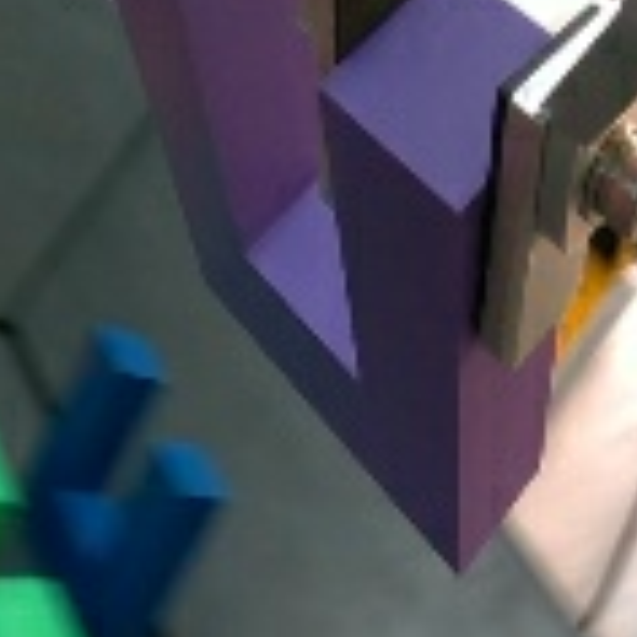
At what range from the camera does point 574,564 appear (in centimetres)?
60.8

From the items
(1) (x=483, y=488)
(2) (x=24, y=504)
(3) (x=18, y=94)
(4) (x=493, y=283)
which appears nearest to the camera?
(4) (x=493, y=283)

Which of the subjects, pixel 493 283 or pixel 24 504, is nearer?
pixel 493 283

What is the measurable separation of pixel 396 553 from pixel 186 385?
0.17 m

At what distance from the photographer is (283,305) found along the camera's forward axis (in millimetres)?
201

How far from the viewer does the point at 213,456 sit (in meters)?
0.55

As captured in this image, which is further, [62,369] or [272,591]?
[62,369]

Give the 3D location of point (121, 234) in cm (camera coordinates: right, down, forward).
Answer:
(-14.4, -4.5, 64.4)

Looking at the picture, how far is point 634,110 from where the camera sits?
0.355ft

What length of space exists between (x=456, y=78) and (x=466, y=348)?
0.03 m

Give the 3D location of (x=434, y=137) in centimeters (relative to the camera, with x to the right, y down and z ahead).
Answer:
(1.7, -2.0, 12.5)

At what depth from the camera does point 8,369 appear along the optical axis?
578 millimetres

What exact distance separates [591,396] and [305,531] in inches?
9.80

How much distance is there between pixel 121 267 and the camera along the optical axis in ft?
2.06

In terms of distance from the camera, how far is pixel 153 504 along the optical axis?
0.42m

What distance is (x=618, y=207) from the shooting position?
0.354 ft

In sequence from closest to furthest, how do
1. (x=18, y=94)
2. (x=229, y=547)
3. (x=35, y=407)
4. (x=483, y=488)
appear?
1. (x=483, y=488)
2. (x=229, y=547)
3. (x=35, y=407)
4. (x=18, y=94)

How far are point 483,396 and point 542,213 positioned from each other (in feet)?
0.15

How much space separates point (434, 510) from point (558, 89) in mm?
92

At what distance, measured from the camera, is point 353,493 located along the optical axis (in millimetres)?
529

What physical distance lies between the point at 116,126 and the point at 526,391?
56.4 centimetres

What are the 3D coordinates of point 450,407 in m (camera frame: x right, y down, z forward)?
(0.024, 0.012, 0.152)
